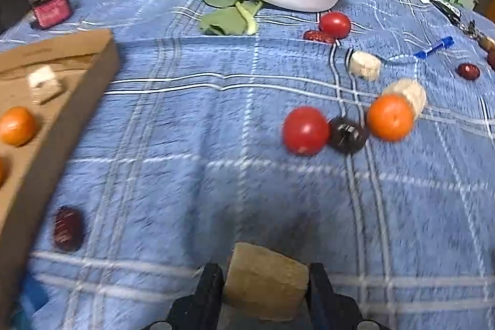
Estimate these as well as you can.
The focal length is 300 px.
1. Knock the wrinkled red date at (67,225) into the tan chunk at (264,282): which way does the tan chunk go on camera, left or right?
right
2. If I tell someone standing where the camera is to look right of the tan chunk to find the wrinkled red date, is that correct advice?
no
